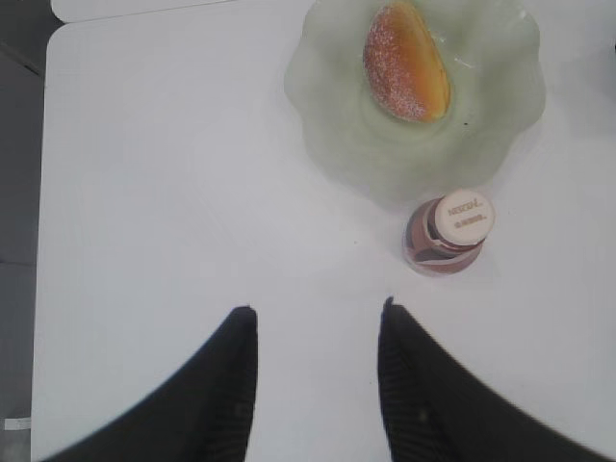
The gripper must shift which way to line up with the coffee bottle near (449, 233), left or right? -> right
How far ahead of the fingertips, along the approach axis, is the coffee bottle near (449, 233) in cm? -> 15.1
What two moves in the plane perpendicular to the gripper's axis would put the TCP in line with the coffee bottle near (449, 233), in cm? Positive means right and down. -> (7.8, 3.5)
